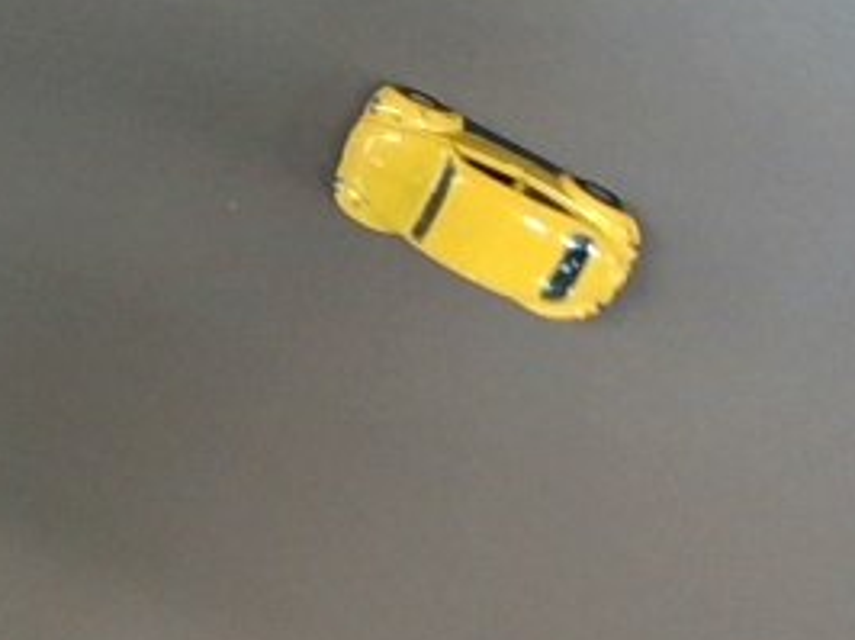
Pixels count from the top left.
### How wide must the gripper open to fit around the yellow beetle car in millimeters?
about 46 mm

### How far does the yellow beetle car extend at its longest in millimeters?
about 103 mm

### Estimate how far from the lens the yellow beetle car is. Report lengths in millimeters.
about 399 mm

